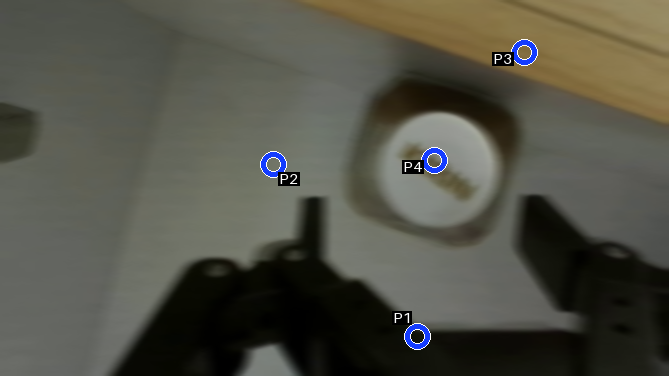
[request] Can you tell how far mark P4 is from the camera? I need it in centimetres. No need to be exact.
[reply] 12 centimeters
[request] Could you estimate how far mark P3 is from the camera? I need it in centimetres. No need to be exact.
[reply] 12 centimeters
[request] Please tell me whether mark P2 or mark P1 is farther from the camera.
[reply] Mark P2
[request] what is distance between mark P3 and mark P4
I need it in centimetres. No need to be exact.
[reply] 4 centimeters
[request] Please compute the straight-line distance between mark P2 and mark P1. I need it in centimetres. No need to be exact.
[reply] 33 centimeters
